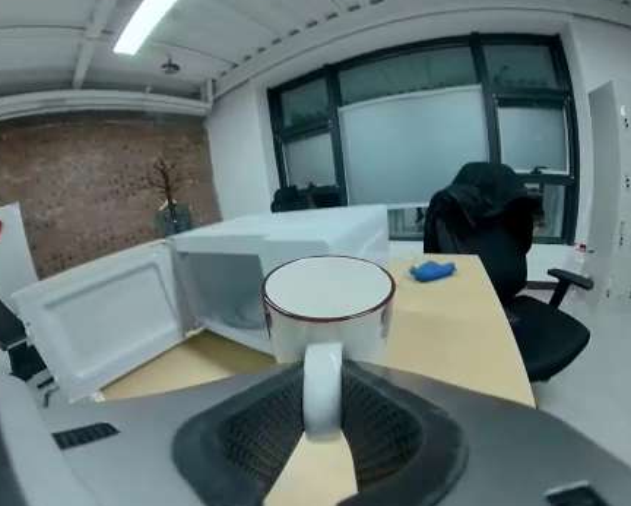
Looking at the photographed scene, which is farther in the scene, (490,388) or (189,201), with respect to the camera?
(189,201)

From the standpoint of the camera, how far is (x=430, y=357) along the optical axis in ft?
1.213

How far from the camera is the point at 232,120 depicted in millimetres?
2922

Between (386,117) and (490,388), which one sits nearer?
(490,388)

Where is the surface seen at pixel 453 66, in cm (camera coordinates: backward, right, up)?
(-177.8, 152.0, 209.6)

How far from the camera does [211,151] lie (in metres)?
3.308

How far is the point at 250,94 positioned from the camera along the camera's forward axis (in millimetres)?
2661

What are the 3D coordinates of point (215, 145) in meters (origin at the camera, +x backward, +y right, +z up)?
(-3.231, -1.628, 1.735)

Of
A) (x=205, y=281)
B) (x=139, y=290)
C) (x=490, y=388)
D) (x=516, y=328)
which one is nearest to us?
(x=490, y=388)

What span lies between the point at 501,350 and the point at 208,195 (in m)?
3.882

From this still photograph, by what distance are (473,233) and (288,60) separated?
2818 mm

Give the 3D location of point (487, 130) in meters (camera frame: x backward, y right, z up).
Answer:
(-1.823, 1.828, 1.321)

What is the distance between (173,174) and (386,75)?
3.156m

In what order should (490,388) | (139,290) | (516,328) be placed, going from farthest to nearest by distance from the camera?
(516,328) > (139,290) > (490,388)

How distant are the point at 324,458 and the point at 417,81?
10.199 feet

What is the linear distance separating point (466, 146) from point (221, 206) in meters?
3.637

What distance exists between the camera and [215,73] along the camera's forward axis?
2535mm

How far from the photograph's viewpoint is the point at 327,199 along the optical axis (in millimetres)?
2951

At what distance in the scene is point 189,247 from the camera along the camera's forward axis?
1.497 feet

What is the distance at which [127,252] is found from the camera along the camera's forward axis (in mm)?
410

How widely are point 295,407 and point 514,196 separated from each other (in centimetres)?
125.8

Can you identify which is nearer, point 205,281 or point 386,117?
point 205,281

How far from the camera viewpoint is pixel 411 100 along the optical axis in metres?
2.109
